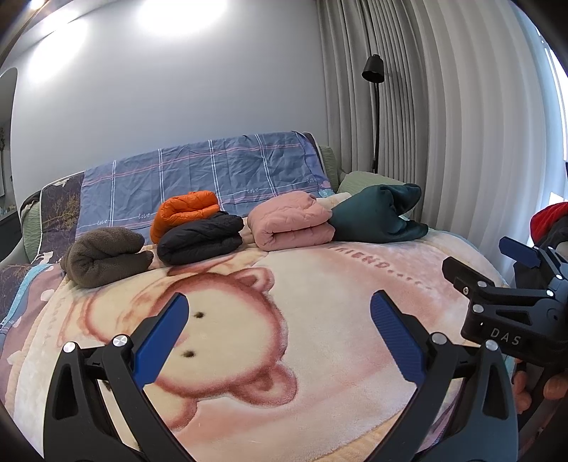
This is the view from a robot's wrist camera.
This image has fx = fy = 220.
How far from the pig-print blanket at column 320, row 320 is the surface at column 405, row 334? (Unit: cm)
Estimated: 27 cm.
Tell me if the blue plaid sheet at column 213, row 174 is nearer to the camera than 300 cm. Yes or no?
Yes.
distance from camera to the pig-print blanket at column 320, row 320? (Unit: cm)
It's 32 cm away.
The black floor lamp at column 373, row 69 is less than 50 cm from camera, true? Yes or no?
No.
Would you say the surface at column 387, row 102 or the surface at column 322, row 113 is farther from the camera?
The surface at column 322, row 113 is the farther one.
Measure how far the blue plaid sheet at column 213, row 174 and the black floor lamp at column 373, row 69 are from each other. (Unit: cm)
About 105 cm, straight-line.
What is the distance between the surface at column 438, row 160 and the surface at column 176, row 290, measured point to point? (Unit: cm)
They're about 128 cm apart.
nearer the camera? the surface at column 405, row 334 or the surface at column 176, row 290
The surface at column 405, row 334 is closest.
